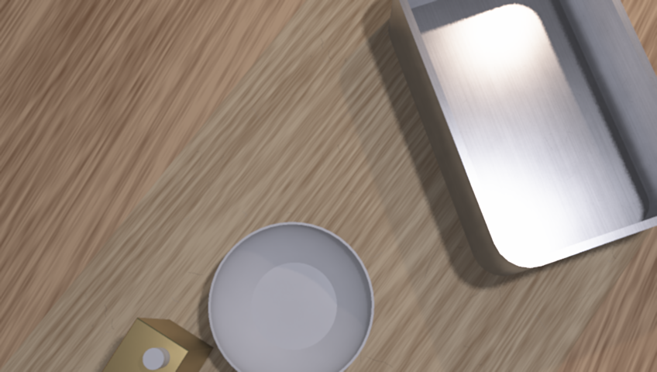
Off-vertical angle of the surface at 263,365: 46°
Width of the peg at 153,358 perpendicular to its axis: 1 cm
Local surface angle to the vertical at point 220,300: 35°
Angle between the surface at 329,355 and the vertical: 49°
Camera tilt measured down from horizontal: 78°
